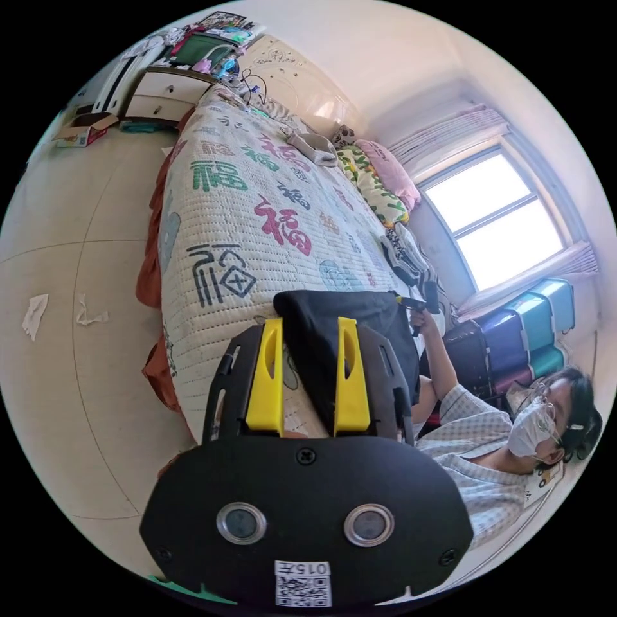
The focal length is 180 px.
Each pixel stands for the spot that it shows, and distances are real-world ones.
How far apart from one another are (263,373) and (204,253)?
0.155 meters

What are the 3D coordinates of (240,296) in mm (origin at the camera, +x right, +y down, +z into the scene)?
(-71, -18, 169)

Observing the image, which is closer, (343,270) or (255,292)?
(255,292)

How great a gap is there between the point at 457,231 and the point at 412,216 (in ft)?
1.894

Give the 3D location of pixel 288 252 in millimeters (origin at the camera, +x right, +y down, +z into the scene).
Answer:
(-34, -90, 249)

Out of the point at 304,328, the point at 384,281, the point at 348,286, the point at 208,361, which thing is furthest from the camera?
the point at 384,281

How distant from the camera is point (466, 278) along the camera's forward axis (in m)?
1.404

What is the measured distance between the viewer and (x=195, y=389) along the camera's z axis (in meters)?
0.138

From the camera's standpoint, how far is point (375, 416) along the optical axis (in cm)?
6.2

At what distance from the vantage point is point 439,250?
1535mm

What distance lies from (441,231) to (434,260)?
34.8 cm

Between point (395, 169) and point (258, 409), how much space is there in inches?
78.79

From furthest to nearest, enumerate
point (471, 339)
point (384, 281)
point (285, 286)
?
point (471, 339)
point (384, 281)
point (285, 286)

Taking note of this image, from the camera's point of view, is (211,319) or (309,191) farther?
(309,191)

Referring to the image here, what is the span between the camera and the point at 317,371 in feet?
0.554

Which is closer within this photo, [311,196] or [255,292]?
[255,292]

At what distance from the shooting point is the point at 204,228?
172 millimetres

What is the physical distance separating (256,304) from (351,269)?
0.954 ft

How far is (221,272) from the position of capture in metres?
0.166

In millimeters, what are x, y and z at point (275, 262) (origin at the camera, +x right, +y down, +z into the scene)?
(-46, -65, 219)

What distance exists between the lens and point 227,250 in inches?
6.98

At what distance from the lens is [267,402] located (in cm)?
6.8
